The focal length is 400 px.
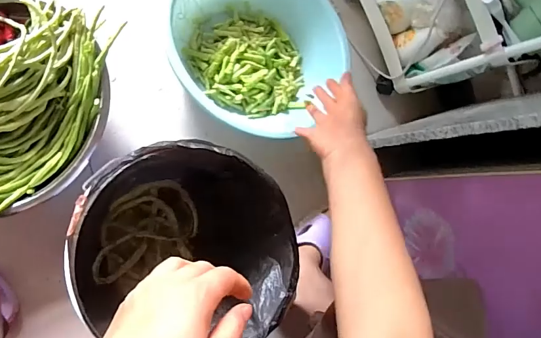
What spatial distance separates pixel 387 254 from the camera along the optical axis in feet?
1.130

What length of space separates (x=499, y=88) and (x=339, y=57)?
1.502 ft

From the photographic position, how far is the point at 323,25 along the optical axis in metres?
0.752

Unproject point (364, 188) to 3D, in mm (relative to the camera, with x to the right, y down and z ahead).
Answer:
(94, 16, 392)

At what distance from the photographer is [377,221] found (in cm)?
36.9

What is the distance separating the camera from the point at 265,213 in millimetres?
493

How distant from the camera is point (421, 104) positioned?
1.088m

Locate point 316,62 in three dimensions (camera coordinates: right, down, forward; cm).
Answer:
(9.9, -20.9, 78.3)

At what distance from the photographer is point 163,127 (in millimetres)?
705

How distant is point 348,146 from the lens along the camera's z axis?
1.401ft

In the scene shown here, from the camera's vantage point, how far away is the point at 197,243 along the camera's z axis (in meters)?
0.639

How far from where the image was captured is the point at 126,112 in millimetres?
666

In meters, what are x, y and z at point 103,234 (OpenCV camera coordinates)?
(-0.255, 0.100, 0.577)
